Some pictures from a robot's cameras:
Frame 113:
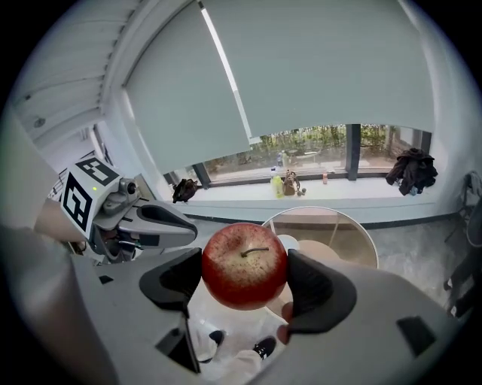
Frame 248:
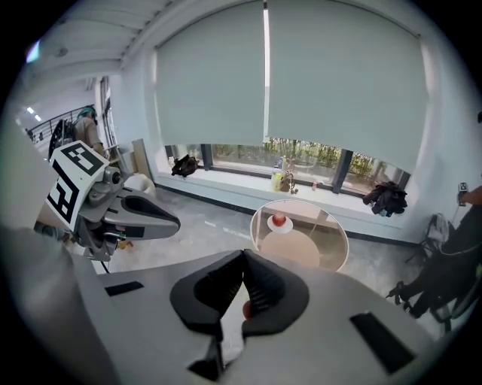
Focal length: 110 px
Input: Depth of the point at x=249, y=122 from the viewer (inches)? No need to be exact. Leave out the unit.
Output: 44
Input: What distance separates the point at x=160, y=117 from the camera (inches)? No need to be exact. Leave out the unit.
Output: 58
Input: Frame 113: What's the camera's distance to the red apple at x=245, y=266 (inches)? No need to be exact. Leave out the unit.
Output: 3
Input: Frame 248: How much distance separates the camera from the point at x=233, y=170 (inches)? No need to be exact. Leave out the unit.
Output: 62
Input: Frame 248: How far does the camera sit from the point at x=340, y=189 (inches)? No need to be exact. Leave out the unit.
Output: 43
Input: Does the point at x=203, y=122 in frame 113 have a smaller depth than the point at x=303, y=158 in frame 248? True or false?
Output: True.
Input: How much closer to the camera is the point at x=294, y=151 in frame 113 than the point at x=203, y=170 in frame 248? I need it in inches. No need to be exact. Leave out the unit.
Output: 26
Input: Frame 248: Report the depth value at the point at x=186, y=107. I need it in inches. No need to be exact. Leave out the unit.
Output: 49
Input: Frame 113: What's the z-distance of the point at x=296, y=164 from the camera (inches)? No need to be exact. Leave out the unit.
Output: 45
